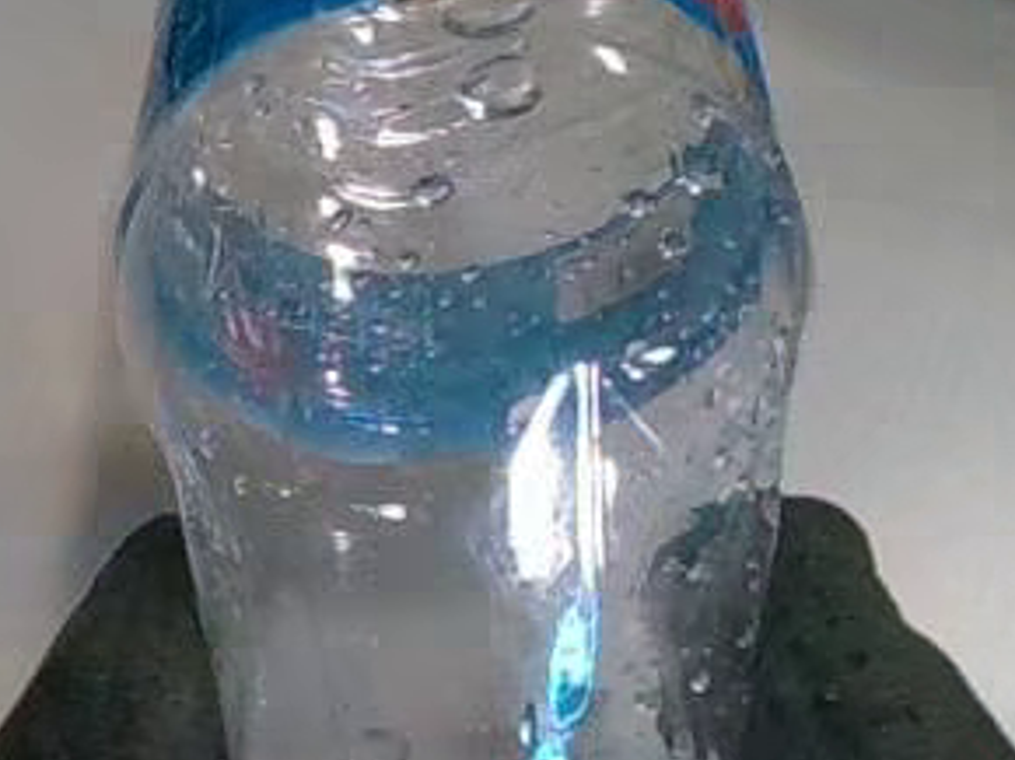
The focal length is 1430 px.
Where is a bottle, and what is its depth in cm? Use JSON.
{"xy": [467, 225], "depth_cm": 8.5}
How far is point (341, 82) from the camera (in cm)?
8.9
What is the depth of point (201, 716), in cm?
7.6
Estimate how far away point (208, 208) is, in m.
0.089
